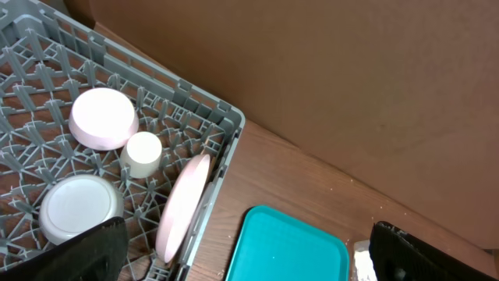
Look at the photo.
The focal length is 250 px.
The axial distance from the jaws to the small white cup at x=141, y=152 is 305 millimetres.
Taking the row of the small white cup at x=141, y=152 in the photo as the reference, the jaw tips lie below it.
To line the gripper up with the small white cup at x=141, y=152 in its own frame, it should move 185 millimetres to the left and 134 millimetres down.
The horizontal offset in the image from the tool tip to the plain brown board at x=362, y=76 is 199 millimetres to the right.
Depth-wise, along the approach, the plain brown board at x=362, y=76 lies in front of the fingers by 381 millimetres.
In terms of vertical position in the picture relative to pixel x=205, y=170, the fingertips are further down.
